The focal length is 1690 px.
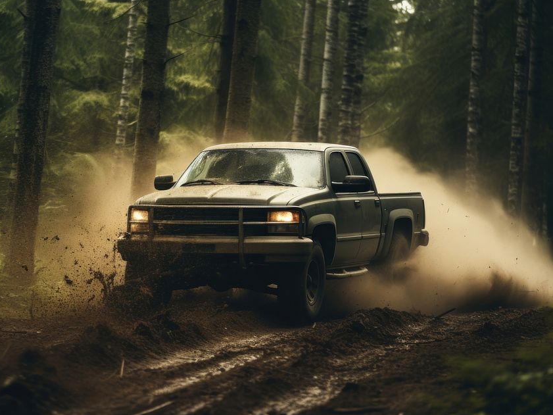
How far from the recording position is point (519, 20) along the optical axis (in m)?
45.0

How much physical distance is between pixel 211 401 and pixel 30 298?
39.9 ft

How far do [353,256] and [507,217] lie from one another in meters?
24.6

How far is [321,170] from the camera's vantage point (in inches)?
897

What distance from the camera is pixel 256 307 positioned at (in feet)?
77.0

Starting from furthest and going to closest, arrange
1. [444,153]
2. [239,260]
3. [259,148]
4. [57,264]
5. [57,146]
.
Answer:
[444,153] > [57,146] > [57,264] > [259,148] > [239,260]

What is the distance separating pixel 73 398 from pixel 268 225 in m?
7.94

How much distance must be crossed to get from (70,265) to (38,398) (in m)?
17.3

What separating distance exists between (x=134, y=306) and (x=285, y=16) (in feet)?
101

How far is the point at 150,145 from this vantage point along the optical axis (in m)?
30.1

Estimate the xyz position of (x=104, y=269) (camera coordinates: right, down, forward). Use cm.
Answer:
(-272, 99, 2678)

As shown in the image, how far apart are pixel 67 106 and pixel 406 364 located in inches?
1407

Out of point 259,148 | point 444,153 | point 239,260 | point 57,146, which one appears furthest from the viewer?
point 444,153

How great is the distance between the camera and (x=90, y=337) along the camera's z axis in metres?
15.6

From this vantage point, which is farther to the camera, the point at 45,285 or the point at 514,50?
the point at 514,50

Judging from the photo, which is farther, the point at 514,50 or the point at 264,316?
the point at 514,50

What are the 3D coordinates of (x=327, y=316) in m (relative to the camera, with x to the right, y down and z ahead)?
(0.70, 1.49, 23.17)

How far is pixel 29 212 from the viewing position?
25.9 m

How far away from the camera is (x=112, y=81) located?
180ft

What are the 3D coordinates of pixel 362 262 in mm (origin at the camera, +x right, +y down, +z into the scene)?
(1260, 808, 24669)

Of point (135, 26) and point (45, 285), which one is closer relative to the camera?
point (45, 285)

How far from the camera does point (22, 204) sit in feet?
84.3

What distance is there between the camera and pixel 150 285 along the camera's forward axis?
20507mm
